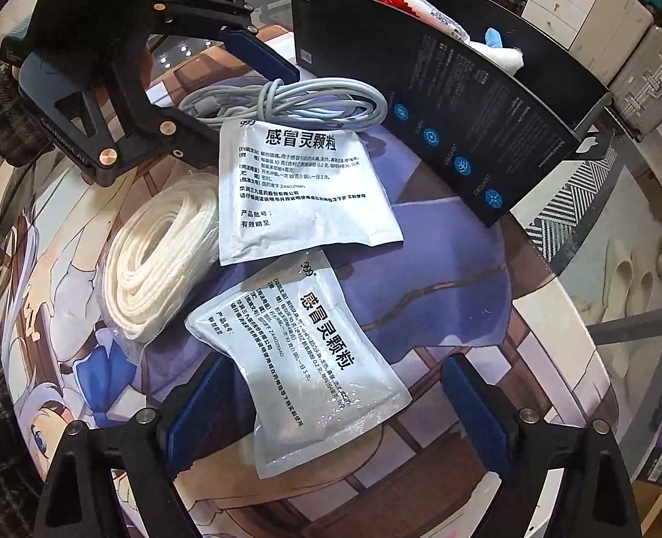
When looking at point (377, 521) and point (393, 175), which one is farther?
point (393, 175)

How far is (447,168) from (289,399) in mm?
129

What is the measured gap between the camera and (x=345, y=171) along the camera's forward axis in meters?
0.127

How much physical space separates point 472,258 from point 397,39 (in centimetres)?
11.0

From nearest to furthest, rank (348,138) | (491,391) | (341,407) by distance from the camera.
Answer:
(491,391)
(341,407)
(348,138)

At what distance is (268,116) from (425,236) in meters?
0.094

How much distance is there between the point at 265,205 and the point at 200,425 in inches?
3.35

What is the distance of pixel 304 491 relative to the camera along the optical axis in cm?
9.9

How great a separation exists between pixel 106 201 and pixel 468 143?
8.44 inches

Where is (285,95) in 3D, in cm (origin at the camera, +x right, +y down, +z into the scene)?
(-2.1, -8.1, 11.5)

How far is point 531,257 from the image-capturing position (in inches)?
4.97

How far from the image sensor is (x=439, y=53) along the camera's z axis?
8.5cm

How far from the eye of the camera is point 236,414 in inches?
4.34

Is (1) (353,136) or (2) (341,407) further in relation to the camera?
(1) (353,136)

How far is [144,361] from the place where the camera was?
0.383 ft

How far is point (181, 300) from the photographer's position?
0.107 m

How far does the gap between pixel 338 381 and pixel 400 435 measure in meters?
0.038

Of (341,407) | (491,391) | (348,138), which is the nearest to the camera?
(491,391)

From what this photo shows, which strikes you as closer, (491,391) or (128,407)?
(491,391)

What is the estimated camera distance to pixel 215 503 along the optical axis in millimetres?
96

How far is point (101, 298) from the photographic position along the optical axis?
126 millimetres

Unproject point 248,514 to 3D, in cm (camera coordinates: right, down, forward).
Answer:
(-4.1, 11.7, 9.5)

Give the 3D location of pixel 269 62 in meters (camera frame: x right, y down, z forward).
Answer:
(-0.038, -0.128, 0.141)
